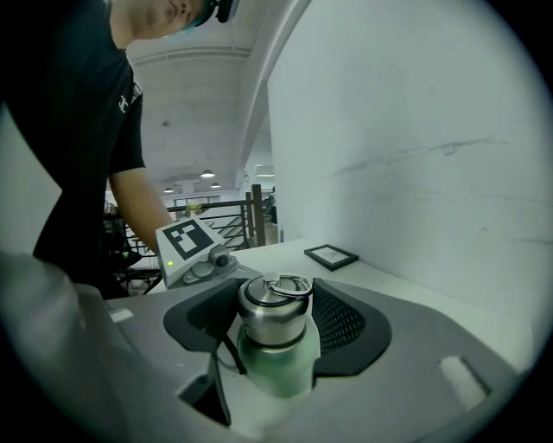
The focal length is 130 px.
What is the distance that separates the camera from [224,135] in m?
3.37

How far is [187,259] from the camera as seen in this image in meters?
0.14

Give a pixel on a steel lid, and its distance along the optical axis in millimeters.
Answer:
(272,316), 70 millimeters

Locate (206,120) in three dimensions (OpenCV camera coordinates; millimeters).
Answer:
(-1788, -2455, 2673)

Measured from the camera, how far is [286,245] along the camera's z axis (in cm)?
57.5

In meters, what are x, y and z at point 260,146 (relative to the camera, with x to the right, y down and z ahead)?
(-0.505, -2.195, 3.813)

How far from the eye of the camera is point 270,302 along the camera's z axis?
7.6cm

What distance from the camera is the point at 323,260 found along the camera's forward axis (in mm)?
372

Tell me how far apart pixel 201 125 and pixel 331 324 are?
4.18 m

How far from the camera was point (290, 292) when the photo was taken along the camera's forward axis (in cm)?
8.1

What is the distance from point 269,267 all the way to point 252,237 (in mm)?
2366

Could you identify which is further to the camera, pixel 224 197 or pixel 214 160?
pixel 224 197

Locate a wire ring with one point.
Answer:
(287, 285)

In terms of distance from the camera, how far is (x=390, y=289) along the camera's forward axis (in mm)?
209

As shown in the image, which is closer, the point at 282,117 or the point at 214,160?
the point at 282,117

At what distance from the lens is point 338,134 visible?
367 mm

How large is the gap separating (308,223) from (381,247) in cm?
36.7

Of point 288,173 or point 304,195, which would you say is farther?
point 288,173

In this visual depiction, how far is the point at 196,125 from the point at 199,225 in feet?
13.12
